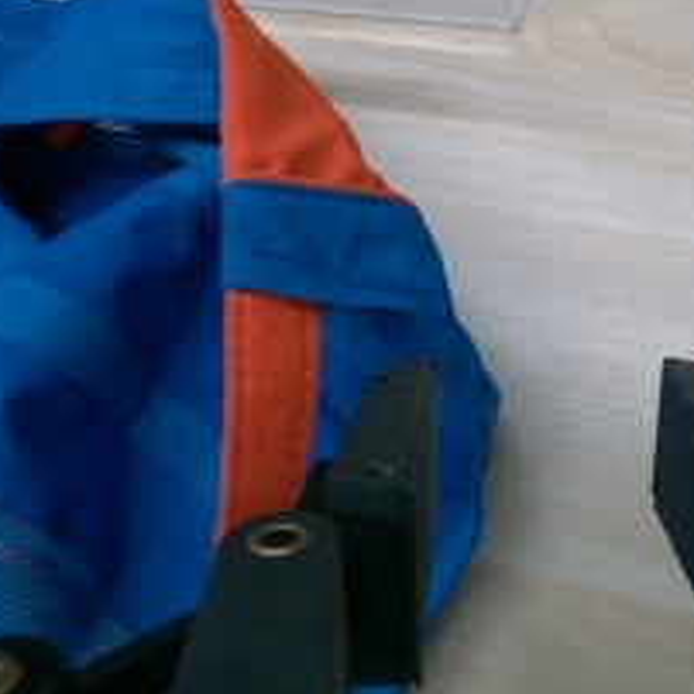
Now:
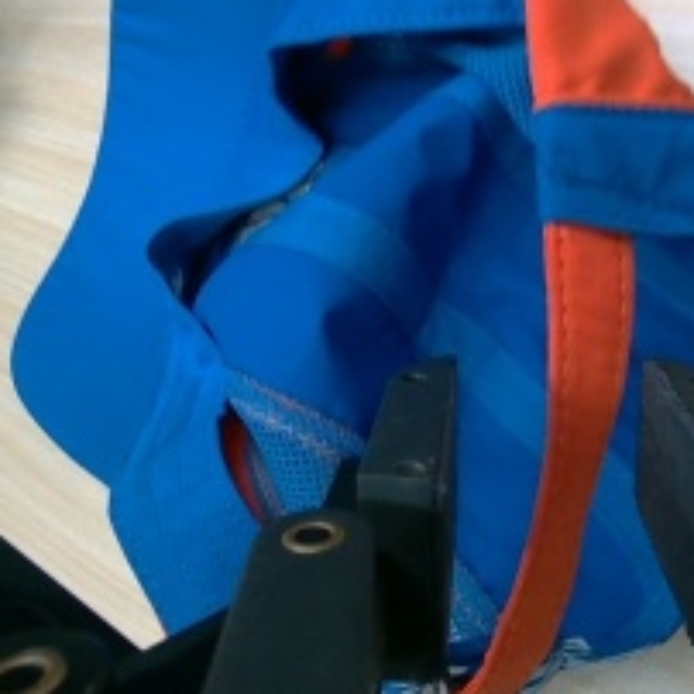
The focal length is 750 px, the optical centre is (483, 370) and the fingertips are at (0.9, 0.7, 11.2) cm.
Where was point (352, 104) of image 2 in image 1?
[74, 197]
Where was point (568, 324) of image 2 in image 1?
[247, 388]
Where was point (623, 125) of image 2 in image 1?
[311, 204]
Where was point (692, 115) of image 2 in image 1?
[382, 201]
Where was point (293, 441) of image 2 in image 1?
out of view
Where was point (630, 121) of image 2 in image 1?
[319, 202]
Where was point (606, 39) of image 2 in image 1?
[301, 130]
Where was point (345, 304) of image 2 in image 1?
[36, 389]
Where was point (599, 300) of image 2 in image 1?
[282, 365]
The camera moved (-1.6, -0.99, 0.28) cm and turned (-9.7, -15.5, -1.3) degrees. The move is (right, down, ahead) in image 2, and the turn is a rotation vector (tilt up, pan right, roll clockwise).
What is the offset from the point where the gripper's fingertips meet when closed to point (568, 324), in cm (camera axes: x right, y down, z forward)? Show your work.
Match in image 1: (247, 388)
Lens distortion: small
With the camera's turn undone = (247, 388) rotated by (9.7, 15.5, 1.3) degrees = (457, 259)
Shift in x = 457 - 568 = -111 px
Pixels from centre = 457 - 483 = -26 px
Depth = (focal length * move right - pixels from centre * move ahead) / shift = (750 * (-1.6) - (-26) * 0.28) / (-111) = (-1200 - (-7.28)) / (-111) = -1192.72 / (-111) = 10.7 cm
Right of the camera = (x - centre x) * depth / focal length = (568 - 483) * 10.7 / 750 = 1.2 cm
Down from the camera = (y - centre y) * depth / focal length = (324 - 370) * 10.7 / 750 = -0.7 cm
From the fingertips = (right, down, depth) - fingertips = (1.2, -0.7, 10.7) - (0.9, 0.7, 11.2) = (0.3, -1.4, -0.5) cm
Between the fingers? maybe
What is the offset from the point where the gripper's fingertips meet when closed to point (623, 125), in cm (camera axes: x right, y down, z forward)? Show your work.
Match in image 1: (311, 204)
Lens distortion: small
With the camera's turn undone = (311, 204) rotated by (9.7, 15.5, 1.3) degrees = (519, 68)
Shift in x = 519 - 623 = -104 px
Pixels from centre = 519 - 483 = 36 px
Depth = (focal length * move right - pixels from centre * move ahead) / shift = (750 * (-1.6) - 36 * 0.28) / (-104) = (-1200 - 10.08) / (-104) = -1210.08 / (-104) = 11.6 cm
Right of the camera = (x - centre x) * depth / focal length = (623 - 483) * 11.6 / 750 = 2.2 cm
Down from the camera = (y - centre y) * depth / focal length = (125 - 370) * 11.6 / 750 = -3.8 cm
From the fingertips = (right, down, depth) - fingertips = (2.2, -3.8, 11.6) - (0.9, 0.7, 11.2) = (1.3, -4.5, 0.4) cm
Between the fingers? no
